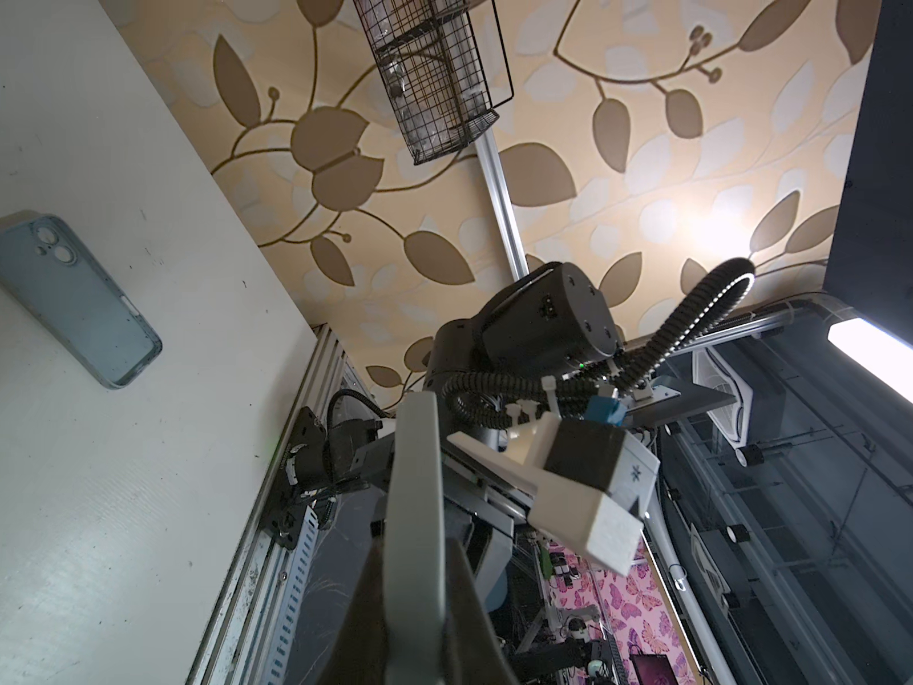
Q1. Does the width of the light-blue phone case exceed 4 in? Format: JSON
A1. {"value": false}

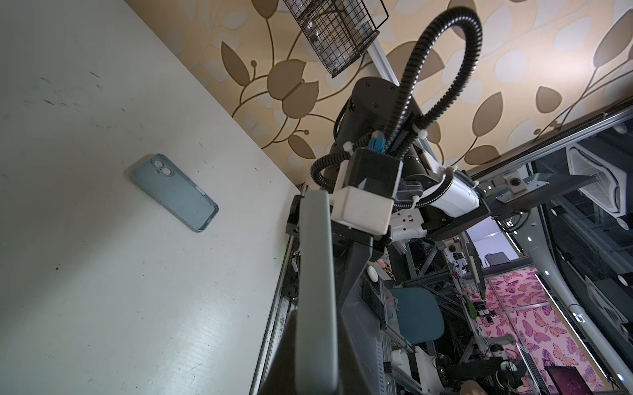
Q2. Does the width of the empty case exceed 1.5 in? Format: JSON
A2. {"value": true}

